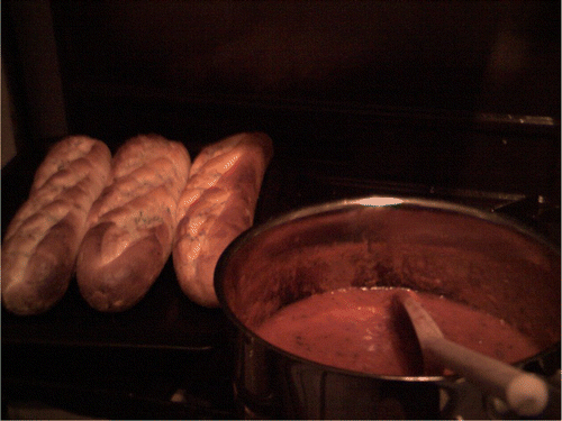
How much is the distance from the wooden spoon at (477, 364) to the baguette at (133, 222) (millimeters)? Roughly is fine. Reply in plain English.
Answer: roughly 408 mm
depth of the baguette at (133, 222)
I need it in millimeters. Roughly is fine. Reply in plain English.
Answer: 842 mm from the camera.
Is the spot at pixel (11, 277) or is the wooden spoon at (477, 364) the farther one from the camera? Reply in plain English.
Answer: The spot at pixel (11, 277) is more distant.
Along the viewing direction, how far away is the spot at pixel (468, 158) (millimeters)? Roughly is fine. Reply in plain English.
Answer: I'd say 937 mm.
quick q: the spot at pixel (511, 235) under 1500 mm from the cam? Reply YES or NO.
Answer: YES
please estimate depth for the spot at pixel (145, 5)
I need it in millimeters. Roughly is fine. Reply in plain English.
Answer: Looks like 936 mm.
